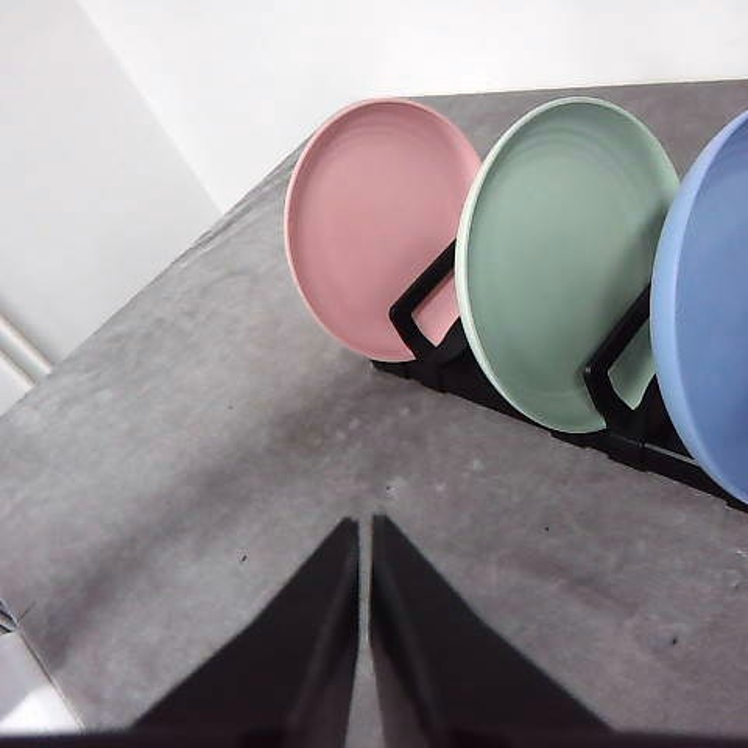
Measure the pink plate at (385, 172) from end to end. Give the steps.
Real size ≈ 18.7 cm
Edge pixels: (329, 331), (410, 102)
Size in the image = √((410 − 329)² + (331 − 102)²) = 243 px
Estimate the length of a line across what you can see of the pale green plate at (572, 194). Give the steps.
Real size ≈ 18.6 cm
Edge pixels: (508, 400), (601, 102)
Size in the image = √((601 − 508)² + (400 − 102)²) = 312 px
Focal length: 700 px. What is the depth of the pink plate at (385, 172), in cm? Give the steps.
Depth = focal length × real size ÷ size in the image = 700 × 18.7 ÷ 243 = 53.9 cm
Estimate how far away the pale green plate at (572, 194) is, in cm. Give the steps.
Depth = focal length × real size ÷ size in the image = 700 × 18.6 ÷ 312 = 41.7 cm
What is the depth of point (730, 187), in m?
0.355
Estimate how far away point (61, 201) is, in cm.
147.6
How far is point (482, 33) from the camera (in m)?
0.839
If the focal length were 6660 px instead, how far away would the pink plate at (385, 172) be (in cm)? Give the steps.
Depth = focal length × real size ÷ size in the image = 6660 × 18.7 ÷ 243 = 512.5 cm
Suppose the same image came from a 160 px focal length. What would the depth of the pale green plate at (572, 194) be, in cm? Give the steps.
Depth = focal length × real size ÷ size in the image = 160 × 18.6 ÷ 312 = 9.5 cm
